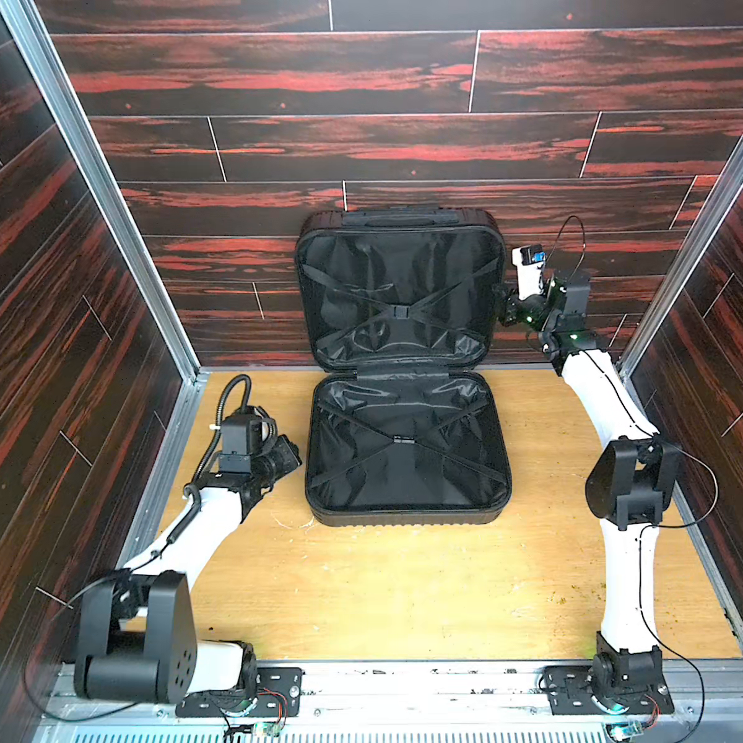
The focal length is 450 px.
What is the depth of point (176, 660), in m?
0.435
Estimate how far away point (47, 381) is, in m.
0.742
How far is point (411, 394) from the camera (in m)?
1.127
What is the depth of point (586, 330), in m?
0.777
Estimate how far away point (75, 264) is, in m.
0.811
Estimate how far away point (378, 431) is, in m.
0.985
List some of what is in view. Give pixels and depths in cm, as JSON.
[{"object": "black hard-shell suitcase", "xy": [400, 305], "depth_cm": 97.8}]
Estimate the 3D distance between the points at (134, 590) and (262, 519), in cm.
49.6
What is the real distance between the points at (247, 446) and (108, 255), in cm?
55.5
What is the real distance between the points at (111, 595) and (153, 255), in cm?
81.5
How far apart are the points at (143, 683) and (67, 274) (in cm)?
70.0
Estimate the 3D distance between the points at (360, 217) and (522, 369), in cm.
59.4
